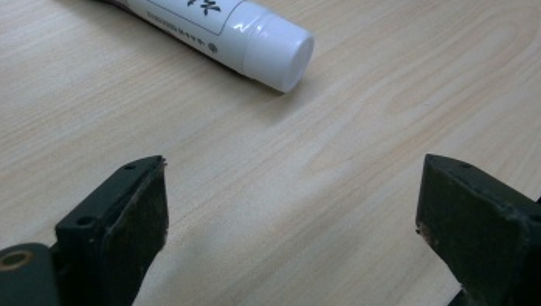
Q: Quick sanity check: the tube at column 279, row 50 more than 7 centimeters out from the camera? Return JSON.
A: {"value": true}
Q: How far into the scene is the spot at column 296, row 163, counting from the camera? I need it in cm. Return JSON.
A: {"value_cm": 14}
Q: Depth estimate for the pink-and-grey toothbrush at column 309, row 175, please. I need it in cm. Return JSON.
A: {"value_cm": null}
